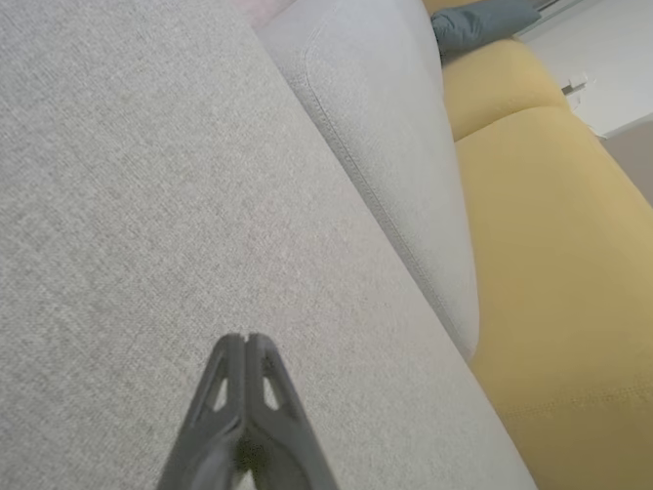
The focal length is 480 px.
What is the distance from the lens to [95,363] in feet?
0.446

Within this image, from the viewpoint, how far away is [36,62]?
166 millimetres

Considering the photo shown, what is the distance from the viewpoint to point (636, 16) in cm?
253.4

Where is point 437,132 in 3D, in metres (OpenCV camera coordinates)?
(0.218, -0.223, 1.048)

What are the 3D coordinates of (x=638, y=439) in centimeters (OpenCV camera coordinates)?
(44.7, 28.1, 72.3)

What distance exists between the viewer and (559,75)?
2471 mm

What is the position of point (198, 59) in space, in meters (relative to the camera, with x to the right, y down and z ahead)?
(-0.071, -0.104, 0.271)

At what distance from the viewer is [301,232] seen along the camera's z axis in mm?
283

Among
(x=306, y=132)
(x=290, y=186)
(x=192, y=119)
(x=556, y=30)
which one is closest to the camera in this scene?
(x=192, y=119)

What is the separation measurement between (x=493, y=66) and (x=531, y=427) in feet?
5.404

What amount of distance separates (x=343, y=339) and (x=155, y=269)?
0.132m

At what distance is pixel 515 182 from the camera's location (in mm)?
1296

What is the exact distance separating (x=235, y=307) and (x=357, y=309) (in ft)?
0.393

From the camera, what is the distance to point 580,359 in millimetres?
768

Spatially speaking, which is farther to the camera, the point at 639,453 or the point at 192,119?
the point at 639,453

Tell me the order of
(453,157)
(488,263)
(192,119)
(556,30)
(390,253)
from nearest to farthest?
(192,119)
(390,253)
(488,263)
(453,157)
(556,30)

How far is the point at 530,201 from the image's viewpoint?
1187 mm

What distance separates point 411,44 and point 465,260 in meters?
0.694

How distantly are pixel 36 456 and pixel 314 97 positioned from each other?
54.2 cm

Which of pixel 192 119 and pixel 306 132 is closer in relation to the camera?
pixel 192 119

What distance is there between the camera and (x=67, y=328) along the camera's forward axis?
5.22 inches

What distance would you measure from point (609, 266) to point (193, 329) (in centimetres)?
89.5

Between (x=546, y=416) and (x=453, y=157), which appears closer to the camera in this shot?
(x=546, y=416)
